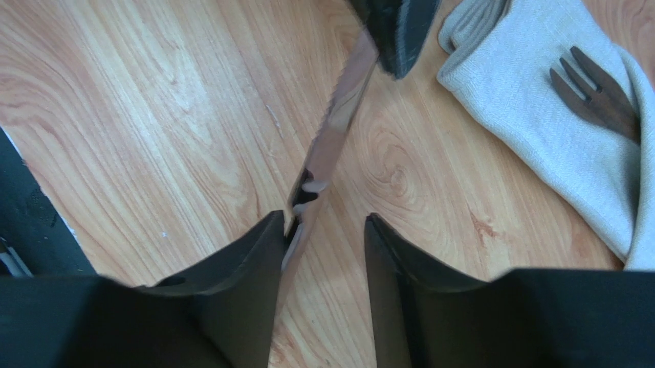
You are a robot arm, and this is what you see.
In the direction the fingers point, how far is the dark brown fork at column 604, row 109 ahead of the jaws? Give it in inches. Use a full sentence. Along where the gripper points, the separation between its tips and the dark brown fork at column 604, row 109 is 2.7 in.
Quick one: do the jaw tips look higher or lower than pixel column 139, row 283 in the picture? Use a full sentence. The jaw tips are higher in the picture.
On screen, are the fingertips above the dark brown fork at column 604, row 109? No.
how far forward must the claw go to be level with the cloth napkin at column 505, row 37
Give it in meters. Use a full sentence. The approach-axis offset between the TCP and the cloth napkin at column 505, row 37 is 0.079 m.
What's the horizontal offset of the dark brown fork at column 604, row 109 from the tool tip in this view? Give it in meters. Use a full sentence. Relative to the jaws, the side-to-side position of the dark brown fork at column 604, row 109 is 0.160 m to the right.
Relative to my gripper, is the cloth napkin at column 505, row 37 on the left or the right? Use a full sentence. For alignment with the cloth napkin at column 505, row 37, the direction of travel is right.
